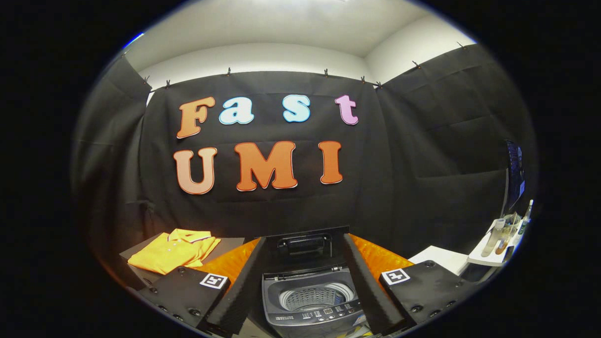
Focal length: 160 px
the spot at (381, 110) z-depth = 123.6 centimetres
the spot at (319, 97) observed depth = 115.2 centimetres
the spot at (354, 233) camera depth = 107.3 centimetres
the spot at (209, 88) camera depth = 97.0 centimetres
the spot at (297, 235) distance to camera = 54.8 centimetres
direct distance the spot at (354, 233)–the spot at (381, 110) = 121.5 centimetres
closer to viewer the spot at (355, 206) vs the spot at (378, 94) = the spot at (355, 206)
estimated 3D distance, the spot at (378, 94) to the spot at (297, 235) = 153.1 centimetres
